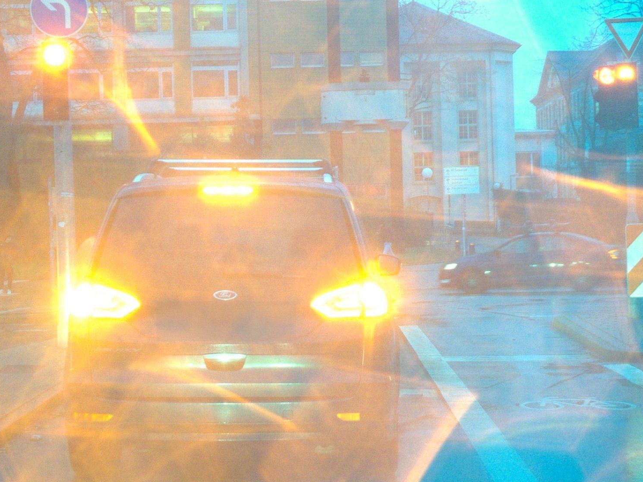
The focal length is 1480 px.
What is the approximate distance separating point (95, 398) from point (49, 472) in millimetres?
426

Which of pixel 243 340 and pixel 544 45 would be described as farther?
pixel 544 45

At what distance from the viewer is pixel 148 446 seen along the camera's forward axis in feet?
24.8

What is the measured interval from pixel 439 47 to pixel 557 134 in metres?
3.51

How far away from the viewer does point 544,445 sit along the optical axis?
15.2 metres

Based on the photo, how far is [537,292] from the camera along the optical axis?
15.4m

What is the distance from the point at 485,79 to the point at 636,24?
1963 millimetres

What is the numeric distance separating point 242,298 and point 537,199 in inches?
327

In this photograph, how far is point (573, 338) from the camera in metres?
15.3

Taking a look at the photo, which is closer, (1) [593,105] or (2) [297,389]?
(2) [297,389]

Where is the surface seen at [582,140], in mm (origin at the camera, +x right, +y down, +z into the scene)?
(2703, -1035, 15301)

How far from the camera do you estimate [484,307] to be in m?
15.4

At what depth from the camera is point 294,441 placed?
7523 millimetres

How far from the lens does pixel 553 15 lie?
1832 cm

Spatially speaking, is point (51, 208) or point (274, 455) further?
point (51, 208)

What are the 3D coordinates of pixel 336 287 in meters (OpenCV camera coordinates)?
(0.08, 0.24, 7.58)

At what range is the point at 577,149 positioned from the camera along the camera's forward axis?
15.3 m

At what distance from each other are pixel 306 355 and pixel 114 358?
983mm

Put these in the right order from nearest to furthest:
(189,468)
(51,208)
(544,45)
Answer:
(189,468) < (544,45) < (51,208)

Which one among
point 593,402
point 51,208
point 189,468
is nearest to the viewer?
point 189,468

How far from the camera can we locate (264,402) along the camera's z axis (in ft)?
24.7

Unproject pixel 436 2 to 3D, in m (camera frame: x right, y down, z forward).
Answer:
(1.44, -2.95, 18.46)

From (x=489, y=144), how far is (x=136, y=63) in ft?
12.4
